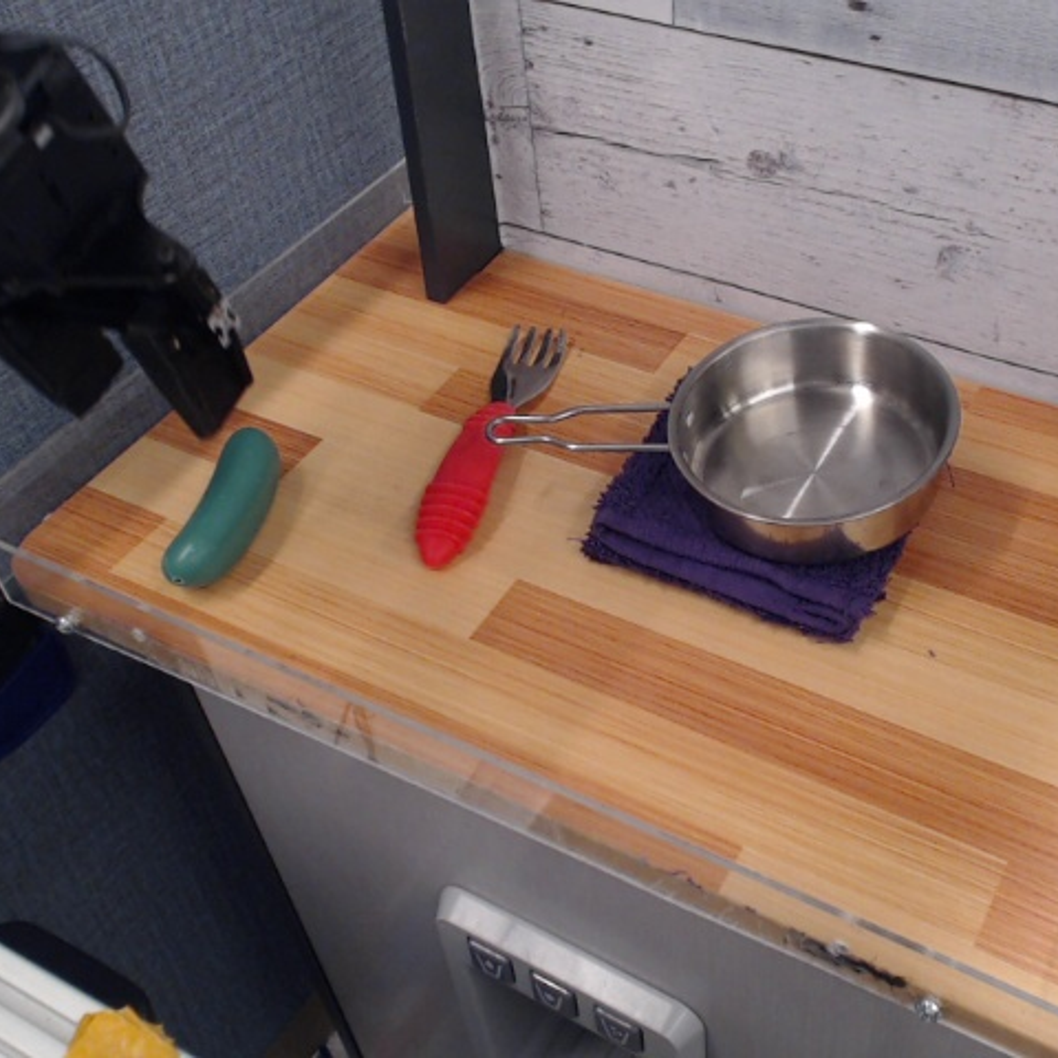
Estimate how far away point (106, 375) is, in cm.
43.7
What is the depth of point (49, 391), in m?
0.421
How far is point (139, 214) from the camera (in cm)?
37.4
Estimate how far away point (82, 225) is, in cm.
37.0
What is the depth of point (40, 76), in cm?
35.0
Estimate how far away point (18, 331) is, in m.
0.403
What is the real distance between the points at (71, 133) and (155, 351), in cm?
6.1
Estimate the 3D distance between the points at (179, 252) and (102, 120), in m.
0.047
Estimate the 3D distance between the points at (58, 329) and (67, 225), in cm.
6.1
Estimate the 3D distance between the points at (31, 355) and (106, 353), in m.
0.029
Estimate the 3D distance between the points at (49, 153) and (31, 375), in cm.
8.6
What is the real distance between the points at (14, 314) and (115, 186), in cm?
5.6
